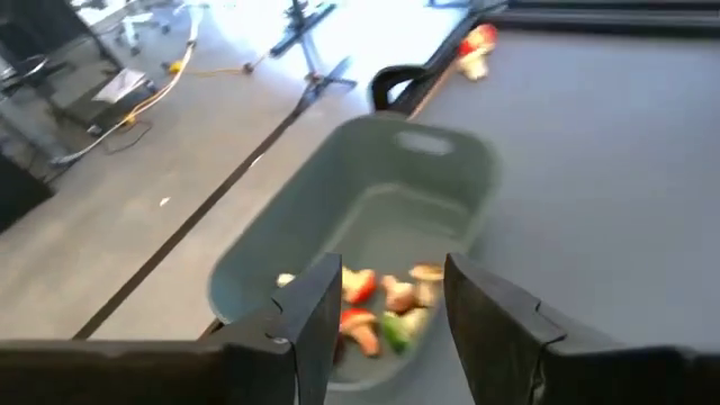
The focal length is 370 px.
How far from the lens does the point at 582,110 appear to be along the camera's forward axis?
364 mm

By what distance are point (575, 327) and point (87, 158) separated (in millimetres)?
2823

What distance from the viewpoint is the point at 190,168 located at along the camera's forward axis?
1.901 meters

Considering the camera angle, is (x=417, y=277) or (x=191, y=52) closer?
(x=417, y=277)

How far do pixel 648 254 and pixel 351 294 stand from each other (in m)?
0.217

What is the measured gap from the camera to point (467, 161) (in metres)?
0.283

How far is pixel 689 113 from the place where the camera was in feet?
1.083

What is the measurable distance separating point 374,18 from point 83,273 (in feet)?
7.374

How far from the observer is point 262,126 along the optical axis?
1979mm

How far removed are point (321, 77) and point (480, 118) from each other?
1.919m

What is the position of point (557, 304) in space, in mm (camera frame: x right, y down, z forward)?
(136, 69, 253)

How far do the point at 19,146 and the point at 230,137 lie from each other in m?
1.493

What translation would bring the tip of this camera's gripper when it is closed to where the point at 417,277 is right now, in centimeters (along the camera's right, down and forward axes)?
(3.1, 3.4, 16.4)

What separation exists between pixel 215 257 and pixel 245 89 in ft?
4.119

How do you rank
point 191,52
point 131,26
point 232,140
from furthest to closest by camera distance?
point 131,26
point 191,52
point 232,140

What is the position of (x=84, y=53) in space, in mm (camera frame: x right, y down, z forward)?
(-2152, -1178, 2784)

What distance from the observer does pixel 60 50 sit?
2.643 meters

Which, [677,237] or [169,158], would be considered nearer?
[677,237]

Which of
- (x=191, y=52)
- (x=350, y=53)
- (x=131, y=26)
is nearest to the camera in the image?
(x=350, y=53)

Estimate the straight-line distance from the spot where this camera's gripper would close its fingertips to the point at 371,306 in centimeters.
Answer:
18.1

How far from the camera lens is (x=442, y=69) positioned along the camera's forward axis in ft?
1.492

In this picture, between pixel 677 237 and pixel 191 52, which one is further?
pixel 191 52

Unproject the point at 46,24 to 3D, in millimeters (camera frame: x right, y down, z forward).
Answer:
(-2217, -1271, 2528)

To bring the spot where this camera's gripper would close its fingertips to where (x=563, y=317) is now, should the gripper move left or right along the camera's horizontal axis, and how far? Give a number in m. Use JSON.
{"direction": "right", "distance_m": 0.027}

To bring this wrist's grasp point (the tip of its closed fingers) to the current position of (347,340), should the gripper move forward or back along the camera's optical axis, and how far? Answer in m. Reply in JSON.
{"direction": "forward", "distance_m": 0.160}

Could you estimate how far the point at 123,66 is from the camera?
105.77 inches

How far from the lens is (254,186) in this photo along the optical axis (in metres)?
1.689
